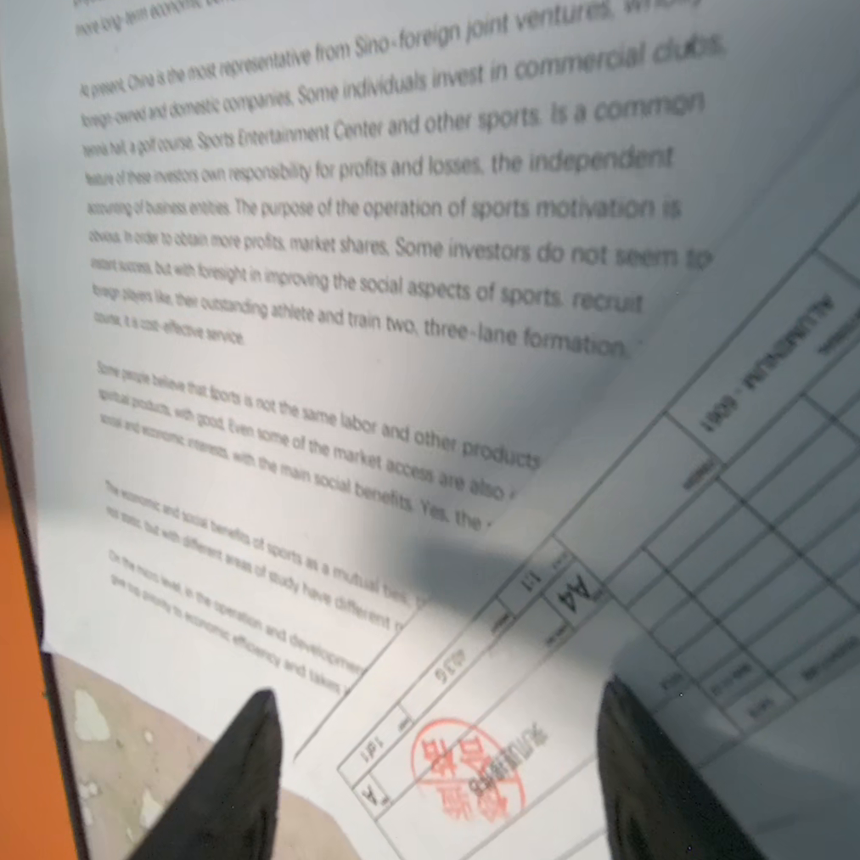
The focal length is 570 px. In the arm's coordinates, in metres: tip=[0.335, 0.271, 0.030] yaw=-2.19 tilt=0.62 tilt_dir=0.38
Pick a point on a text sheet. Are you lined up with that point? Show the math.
Text sheet: pixel (396, 210)
Where the gripper would land if it went straight down: (465, 663)
Offset right in the image ≈ -0.014 m
Offset up in the image ≈ 0.078 m
Image right, in the arm's axes = (cos(yaw), sin(yaw)) = (cos(-2.19), sin(-2.19)) = (-0.580, -0.814)
Image up, in the arm's axes = (-sin(yaw), cos(yaw)) = (0.814, -0.580)
Move = offset right × image right + offset up × image up = -0.014 × (-0.580, -0.814) + 0.078 × (0.814, -0.580) = (0.072, -0.034) m
Target = tip + move = (0.335, 0.271) + (0.072, -0.034) = (0.407, 0.237) m
Distance to move = √(0.072² + (-0.034)²) = 0.080 m
Lined up (within 0.02 m)? 0.080 ≥ 0.02, so no
